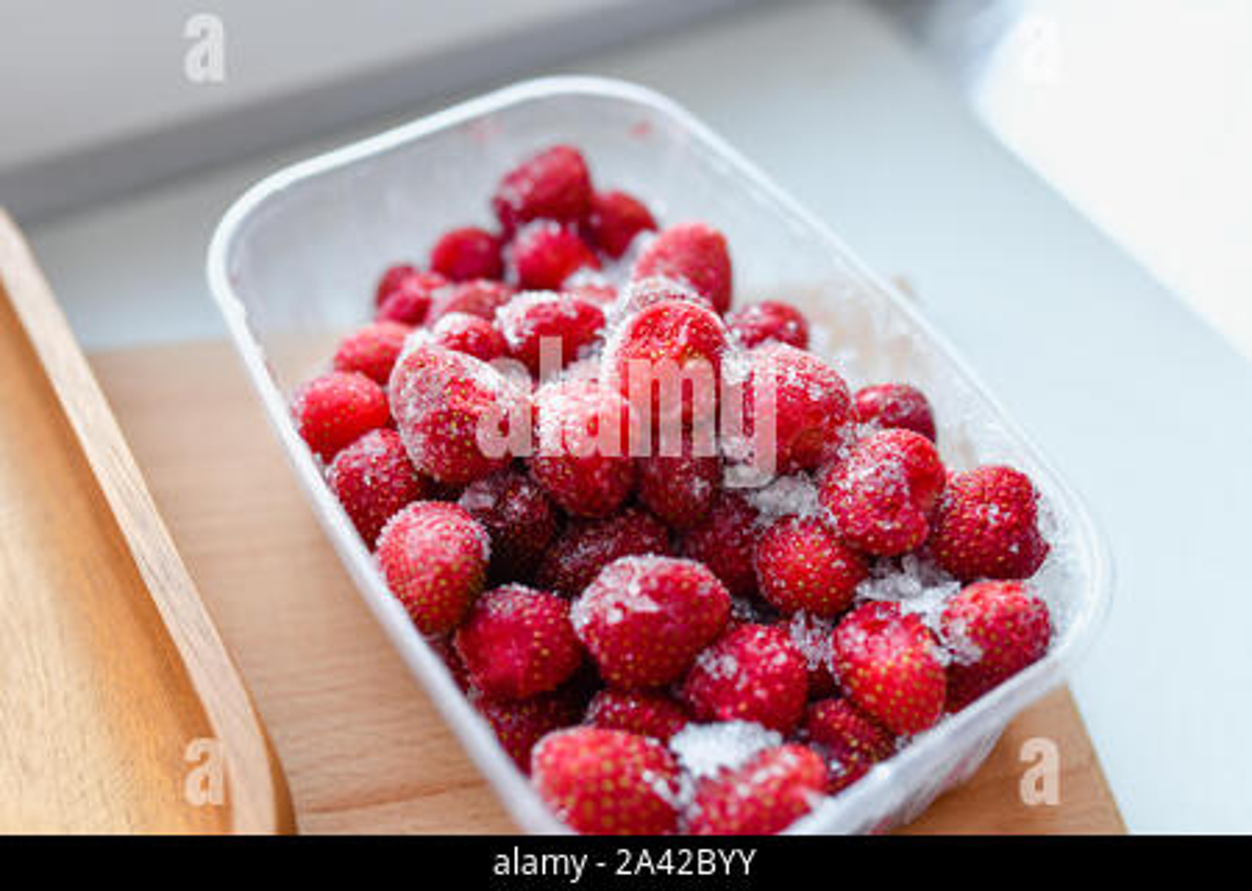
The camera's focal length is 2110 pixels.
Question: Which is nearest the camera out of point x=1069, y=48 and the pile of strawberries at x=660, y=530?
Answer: the pile of strawberries at x=660, y=530

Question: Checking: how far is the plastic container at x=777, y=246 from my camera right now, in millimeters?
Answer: ~419 millimeters

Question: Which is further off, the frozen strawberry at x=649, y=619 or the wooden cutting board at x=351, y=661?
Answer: the wooden cutting board

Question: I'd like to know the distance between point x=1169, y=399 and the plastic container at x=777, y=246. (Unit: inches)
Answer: ~4.0 inches

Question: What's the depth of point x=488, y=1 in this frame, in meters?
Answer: ~0.486 meters

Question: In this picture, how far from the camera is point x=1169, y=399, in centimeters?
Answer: ~45.9 centimeters

